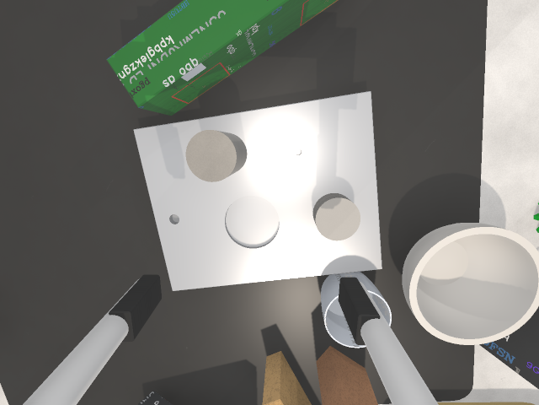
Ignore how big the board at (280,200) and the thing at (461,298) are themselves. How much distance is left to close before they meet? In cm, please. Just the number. 1.5
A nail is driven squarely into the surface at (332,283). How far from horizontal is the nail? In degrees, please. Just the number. 4
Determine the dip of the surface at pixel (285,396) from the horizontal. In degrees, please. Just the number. 90
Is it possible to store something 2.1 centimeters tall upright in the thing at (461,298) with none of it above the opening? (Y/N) Y
